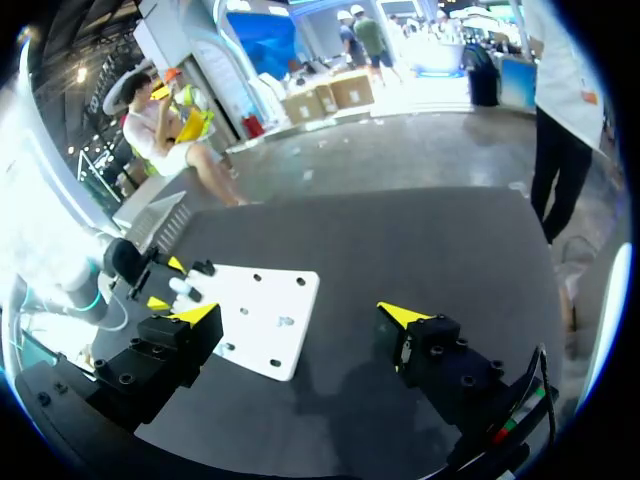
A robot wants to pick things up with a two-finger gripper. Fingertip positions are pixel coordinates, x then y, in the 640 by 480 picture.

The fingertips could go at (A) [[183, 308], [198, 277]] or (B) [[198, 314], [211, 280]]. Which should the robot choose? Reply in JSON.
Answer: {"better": "A", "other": "misses"}

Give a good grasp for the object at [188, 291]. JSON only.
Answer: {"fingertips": [[182, 301], [193, 282]]}

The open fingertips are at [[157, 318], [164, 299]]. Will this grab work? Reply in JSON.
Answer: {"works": true}

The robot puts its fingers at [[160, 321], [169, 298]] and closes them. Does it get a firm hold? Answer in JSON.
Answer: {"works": true}

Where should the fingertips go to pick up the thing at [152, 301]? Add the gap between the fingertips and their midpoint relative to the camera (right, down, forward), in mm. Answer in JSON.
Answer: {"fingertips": [[160, 319], [167, 299]], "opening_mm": 45, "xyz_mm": [-279, 149, 324]}

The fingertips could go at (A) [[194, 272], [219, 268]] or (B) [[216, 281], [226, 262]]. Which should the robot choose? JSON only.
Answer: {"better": "A", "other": "misses"}

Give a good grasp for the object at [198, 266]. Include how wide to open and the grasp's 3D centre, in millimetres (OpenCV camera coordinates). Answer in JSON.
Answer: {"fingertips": [[201, 282], [212, 259]], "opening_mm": 56, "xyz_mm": [-201, 75, 387]}

